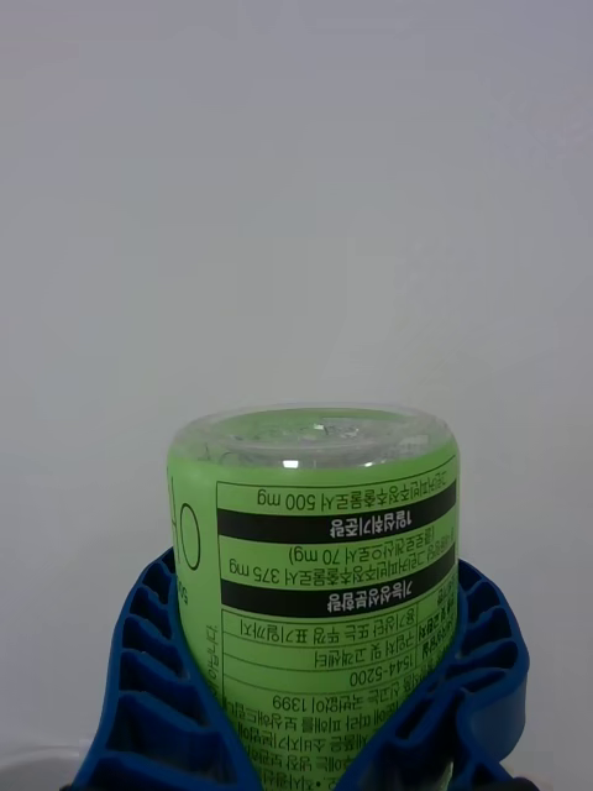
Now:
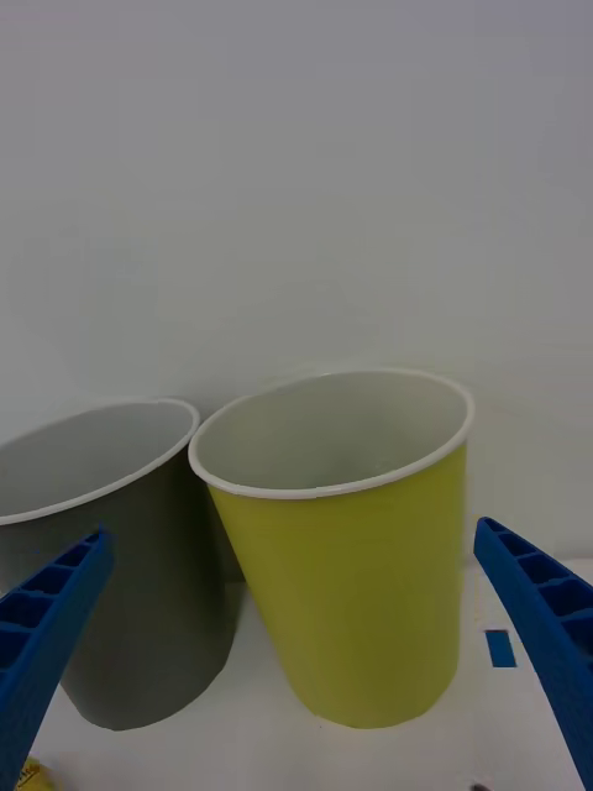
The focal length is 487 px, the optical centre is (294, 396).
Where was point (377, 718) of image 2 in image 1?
out of view
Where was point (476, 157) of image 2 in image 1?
out of view
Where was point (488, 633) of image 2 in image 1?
out of view
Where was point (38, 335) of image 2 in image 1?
out of view
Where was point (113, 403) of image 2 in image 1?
[41, 753]
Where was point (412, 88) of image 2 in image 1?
out of view
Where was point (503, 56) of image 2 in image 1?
out of view
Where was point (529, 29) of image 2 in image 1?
out of view
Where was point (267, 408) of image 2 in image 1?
out of view
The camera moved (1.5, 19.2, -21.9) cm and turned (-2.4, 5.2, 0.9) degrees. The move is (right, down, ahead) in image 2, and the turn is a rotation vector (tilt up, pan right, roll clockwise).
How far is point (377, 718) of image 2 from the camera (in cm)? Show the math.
Same point in image 1: out of view, so can't triangulate
Estimated depth ≈ 36.0 cm
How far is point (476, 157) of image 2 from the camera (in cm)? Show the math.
Same point in image 1: out of view, so can't triangulate
Estimated depth ≈ 37.5 cm
